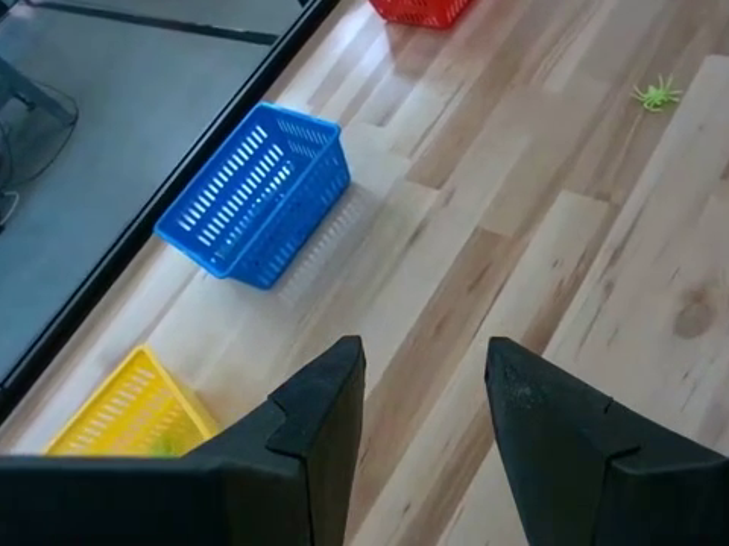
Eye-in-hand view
Distance of the surface at (x=640, y=158) from the lens?
[1] 13 inches
[2] 22 inches
[1]
Distance of the blue basket located at (x=258, y=199) from the lens?
[1] 19 inches
[2] 9 inches
[3] 5 inches
[1]
Distance of the surface at (x=280, y=29) from the lens?
[1] 451 inches
[2] 94 inches
[3] 206 inches
[2]
Distance of the surface at (x=198, y=37) from the lens?
[1] 108 inches
[2] 179 inches
[1]
Distance of the surface at (x=669, y=308) from the lens?
[1] 56 inches
[2] 19 inches
[3] 11 inches
[4] 33 inches
[3]
Distance of the surface at (x=711, y=282) from the lens?
[1] 11 inches
[2] 4 inches
[3] 6 inches
[1]
